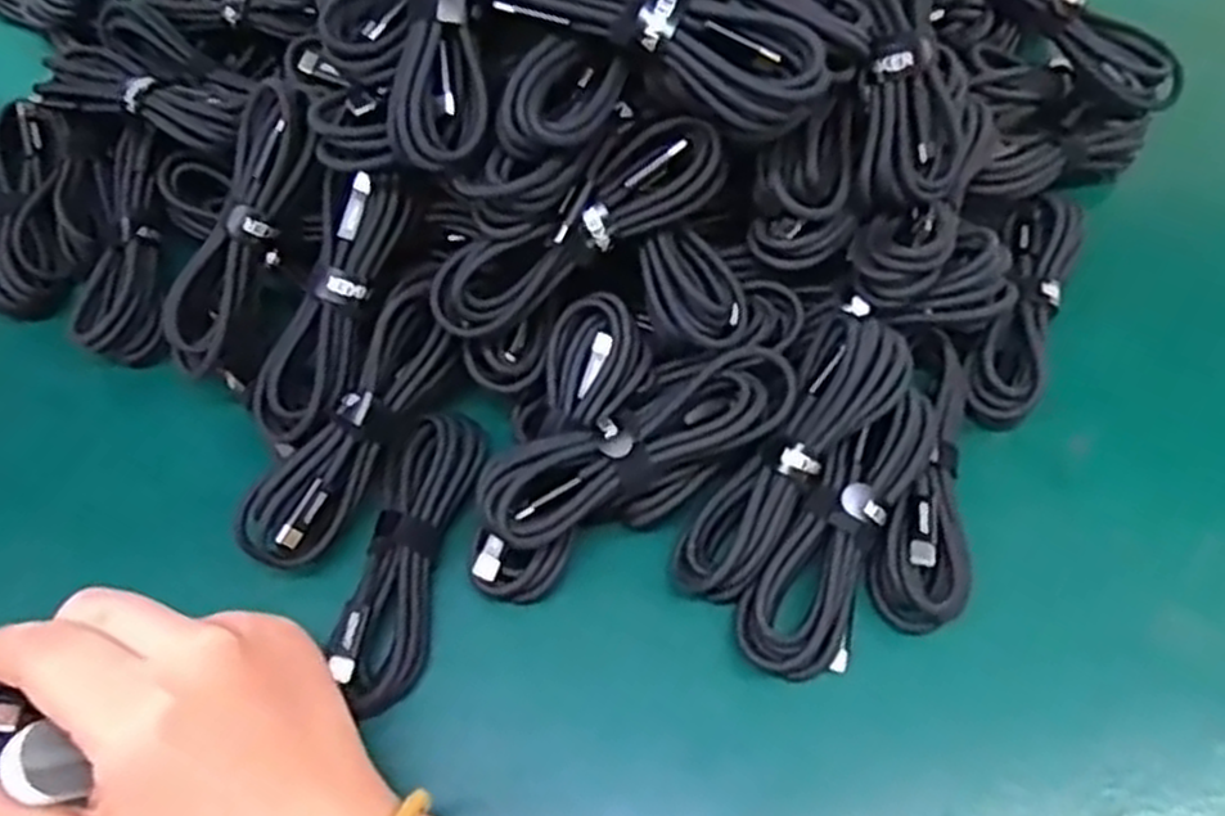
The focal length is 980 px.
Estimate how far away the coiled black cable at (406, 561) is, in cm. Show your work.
Edges: (460, 414), (355, 716)
Real size ≈ 11.5 cm
Size in pixels = √((460 - 355)² + (716 - 414)²) = 320 px
Distance = focal length × real size / size in pixels = 980 × 11.5 / 320 = 35.2 cm
